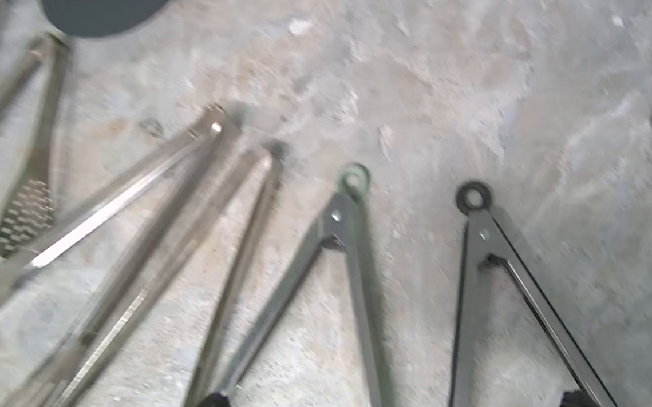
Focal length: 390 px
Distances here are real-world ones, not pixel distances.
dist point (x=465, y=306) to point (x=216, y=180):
199 mm
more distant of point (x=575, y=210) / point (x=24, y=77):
Point (x=24, y=77)
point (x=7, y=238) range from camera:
331 mm
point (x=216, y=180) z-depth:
307 mm
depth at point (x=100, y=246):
318 mm
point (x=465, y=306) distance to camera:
230 mm
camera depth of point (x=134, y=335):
290 mm
